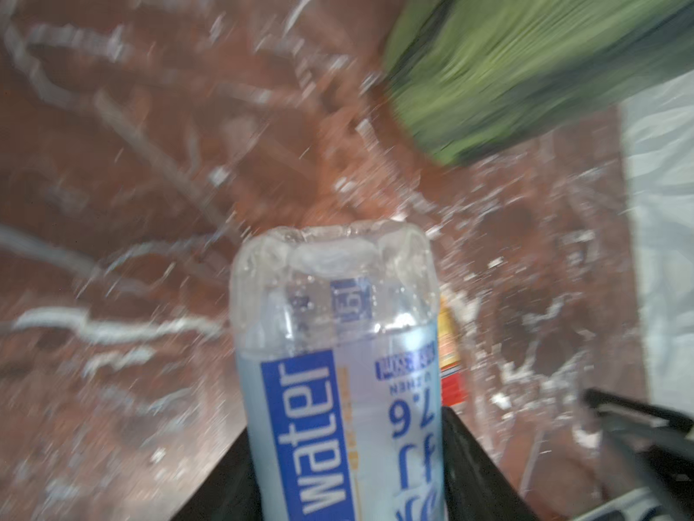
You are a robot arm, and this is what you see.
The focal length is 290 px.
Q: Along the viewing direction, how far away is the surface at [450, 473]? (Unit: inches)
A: 3.2in.
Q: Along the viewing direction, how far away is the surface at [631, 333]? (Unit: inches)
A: 19.7in.
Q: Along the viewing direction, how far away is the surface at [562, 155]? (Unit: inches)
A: 18.5in.
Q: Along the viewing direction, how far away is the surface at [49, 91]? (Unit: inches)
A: 8.0in.
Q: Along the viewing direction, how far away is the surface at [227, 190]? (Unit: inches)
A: 9.7in.
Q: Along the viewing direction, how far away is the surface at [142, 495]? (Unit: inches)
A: 7.9in.
